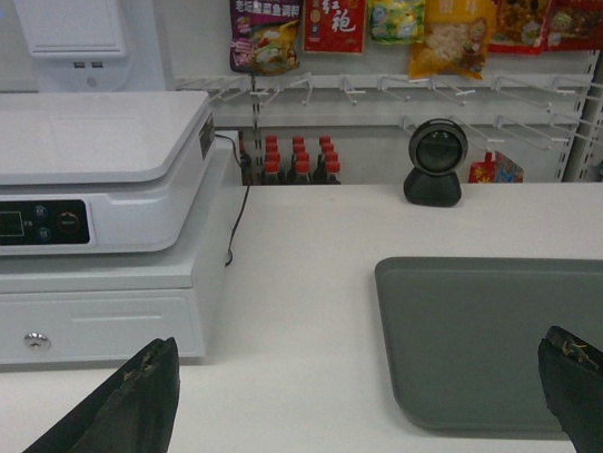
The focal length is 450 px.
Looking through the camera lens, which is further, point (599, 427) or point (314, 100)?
point (314, 100)

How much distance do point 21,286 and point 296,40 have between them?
88.3cm

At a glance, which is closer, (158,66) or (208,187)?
(208,187)

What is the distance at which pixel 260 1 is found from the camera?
1.017 meters

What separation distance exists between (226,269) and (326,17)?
0.726m

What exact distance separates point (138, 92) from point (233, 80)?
0.555 metres

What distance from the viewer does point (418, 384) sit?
15.27 inches

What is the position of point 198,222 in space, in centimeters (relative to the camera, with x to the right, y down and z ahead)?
(-10.1, -0.4, 44.6)

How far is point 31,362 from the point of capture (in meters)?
0.403

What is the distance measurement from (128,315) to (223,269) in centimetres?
16.3

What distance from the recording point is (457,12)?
102.3cm

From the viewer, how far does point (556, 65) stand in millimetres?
1127

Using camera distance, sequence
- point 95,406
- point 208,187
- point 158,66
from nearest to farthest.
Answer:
point 95,406
point 208,187
point 158,66

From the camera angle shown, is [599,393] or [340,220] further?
[340,220]

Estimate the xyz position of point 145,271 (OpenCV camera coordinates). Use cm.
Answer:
(-12.8, 3.7, 37.0)

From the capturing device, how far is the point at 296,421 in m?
0.362

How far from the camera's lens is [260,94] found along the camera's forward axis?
3.722ft

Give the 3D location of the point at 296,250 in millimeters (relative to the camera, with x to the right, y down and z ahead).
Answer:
(-7, 34, 606)

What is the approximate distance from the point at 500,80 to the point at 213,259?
0.974 meters

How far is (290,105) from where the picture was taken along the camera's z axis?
115.9cm

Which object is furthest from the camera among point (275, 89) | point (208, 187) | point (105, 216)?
point (275, 89)

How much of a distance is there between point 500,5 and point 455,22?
107 mm

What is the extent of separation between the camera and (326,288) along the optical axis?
0.529 metres
